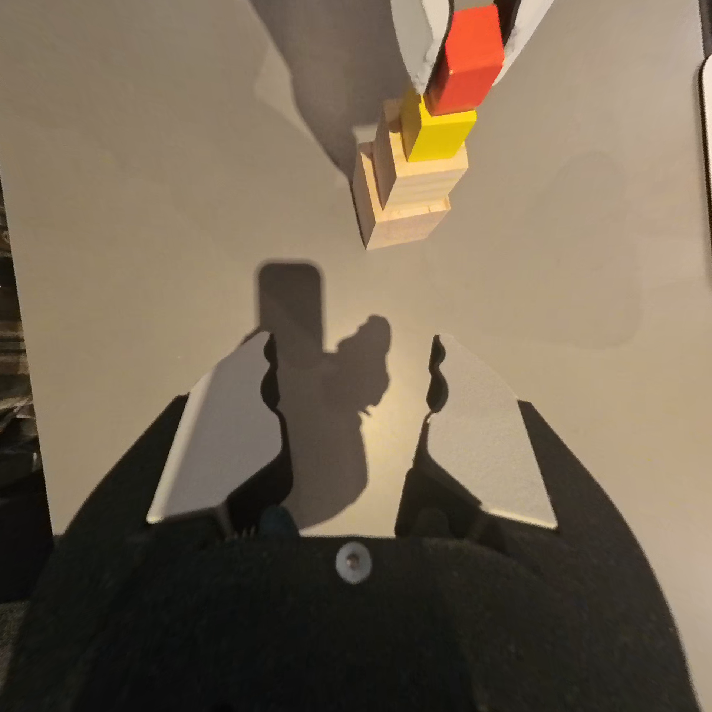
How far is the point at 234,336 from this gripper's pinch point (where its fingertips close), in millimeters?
127

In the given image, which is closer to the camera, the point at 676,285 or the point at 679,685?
the point at 679,685

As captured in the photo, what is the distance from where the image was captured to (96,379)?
0.22 metres

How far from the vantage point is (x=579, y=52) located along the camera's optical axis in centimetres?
25.5

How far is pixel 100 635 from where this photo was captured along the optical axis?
43 millimetres

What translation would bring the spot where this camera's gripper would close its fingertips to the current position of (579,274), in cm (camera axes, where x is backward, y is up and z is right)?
(-11.2, 6.0, 19.1)

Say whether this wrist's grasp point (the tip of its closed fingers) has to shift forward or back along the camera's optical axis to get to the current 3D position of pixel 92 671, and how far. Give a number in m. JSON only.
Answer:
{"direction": "back", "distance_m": 0.105}

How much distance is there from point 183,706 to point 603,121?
0.40 meters

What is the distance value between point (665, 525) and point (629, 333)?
17.2 cm

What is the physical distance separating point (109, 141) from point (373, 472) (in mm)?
319

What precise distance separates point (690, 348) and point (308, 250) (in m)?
0.34

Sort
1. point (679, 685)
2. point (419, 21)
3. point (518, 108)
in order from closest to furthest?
point (679, 685)
point (419, 21)
point (518, 108)

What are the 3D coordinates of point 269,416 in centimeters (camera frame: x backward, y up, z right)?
(-8.2, -1.7, -2.4)

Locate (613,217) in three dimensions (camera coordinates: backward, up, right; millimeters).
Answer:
(-258, 120, 222)

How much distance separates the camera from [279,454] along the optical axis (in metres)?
0.07

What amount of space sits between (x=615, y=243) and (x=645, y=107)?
0.401 feet

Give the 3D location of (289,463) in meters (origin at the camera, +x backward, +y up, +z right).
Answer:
(-0.074, -0.027, -0.016)

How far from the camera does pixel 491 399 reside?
9.0cm

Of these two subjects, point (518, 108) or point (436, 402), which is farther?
point (518, 108)

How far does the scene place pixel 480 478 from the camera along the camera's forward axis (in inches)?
2.64

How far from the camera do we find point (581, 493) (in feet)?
0.21

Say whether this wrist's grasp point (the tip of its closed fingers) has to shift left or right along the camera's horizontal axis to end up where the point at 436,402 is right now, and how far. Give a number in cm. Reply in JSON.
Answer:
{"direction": "right", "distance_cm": 2.7}

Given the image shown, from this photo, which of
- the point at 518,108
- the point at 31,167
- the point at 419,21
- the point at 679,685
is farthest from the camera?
the point at 518,108

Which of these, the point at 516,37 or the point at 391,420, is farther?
the point at 391,420

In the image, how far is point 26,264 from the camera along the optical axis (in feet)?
0.71

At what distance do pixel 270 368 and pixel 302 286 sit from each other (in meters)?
0.15

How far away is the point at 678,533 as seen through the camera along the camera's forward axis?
0.26m
